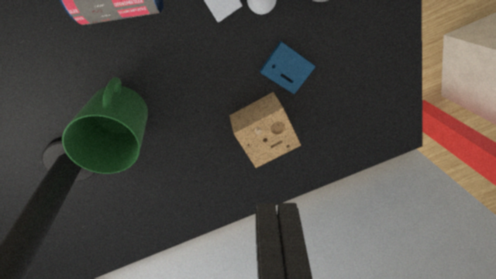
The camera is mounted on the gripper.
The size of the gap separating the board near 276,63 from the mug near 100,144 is 8.1 inches.
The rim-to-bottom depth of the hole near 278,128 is 0.3 inches.
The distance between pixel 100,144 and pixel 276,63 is 12.7 inches.
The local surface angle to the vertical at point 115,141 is 2°.
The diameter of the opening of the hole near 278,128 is 1.0 inches.
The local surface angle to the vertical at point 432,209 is 0°.
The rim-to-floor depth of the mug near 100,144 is 4.3 inches.
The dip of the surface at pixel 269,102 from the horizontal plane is 90°.
